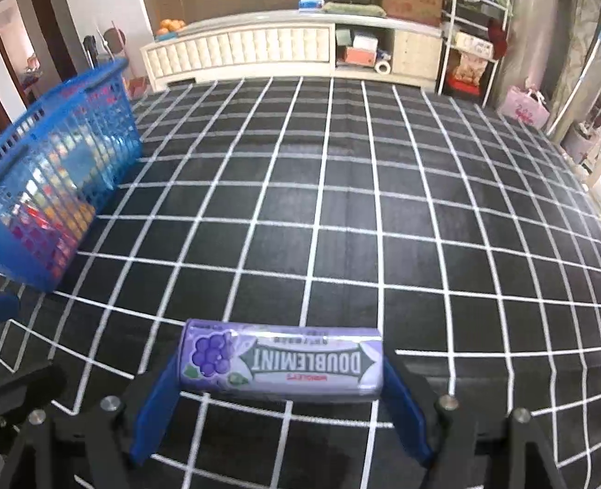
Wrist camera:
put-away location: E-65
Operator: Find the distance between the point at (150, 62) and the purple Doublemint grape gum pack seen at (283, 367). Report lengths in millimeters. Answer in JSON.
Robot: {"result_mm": 1947}
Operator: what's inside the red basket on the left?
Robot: the basket is blue, not red
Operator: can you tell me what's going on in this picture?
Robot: a gripper with blue-padded fingers is holding a purple doublemint pack over a black surface with white grid lines, with a blue basket off to the left and shelves in the background.
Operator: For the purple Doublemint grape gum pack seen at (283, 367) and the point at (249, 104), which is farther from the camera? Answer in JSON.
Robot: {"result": "point at (249, 104)"}
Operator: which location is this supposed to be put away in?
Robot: E-65
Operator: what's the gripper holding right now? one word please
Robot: gum
